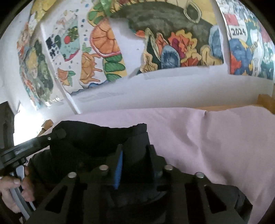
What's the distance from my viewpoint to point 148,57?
Looks like 0.226m.
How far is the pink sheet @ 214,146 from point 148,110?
The distance is about 0.168m.
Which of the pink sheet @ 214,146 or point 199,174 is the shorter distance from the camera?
Point 199,174, by the look of it.
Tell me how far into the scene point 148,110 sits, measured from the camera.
It's 0.251m away.
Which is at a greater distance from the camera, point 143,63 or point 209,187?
Point 143,63 is further away.
